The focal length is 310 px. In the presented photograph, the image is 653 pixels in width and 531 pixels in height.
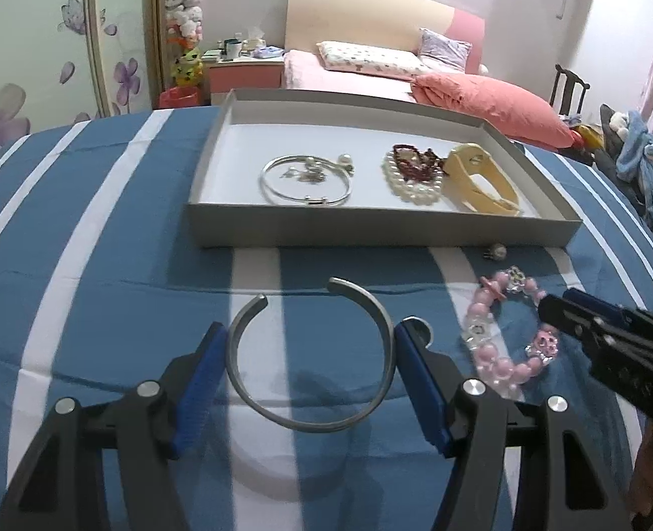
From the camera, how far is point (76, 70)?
742 millimetres

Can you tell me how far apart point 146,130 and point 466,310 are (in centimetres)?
35.2

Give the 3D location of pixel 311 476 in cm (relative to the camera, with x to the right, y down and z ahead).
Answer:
(-0.5, 9.0, 10.9)

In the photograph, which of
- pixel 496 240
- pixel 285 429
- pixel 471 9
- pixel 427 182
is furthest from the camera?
pixel 471 9

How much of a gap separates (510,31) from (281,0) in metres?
1.858

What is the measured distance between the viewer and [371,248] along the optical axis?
0.200m

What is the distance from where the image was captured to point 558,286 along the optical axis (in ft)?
0.667

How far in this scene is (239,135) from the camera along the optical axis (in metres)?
0.278

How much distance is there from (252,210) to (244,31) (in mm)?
2120

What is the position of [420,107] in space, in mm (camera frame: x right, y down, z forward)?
(116, -189, 326)

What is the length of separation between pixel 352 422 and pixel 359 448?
27mm

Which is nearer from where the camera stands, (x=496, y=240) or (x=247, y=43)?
(x=496, y=240)

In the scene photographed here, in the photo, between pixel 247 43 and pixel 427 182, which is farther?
pixel 247 43

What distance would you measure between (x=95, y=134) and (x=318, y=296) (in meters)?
0.338

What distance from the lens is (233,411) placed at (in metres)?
0.123

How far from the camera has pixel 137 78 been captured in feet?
4.318

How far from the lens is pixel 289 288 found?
0.172 m

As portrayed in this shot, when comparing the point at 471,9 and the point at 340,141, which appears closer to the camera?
the point at 340,141

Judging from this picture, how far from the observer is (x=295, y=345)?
0.150 metres

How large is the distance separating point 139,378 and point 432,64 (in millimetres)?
2187

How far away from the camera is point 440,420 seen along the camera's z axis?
0.229 feet

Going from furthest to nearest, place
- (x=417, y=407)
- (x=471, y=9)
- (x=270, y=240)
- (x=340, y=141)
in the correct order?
(x=471, y=9) → (x=340, y=141) → (x=270, y=240) → (x=417, y=407)

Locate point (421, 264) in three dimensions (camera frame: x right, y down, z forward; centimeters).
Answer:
(6.3, 0.0, 19.7)
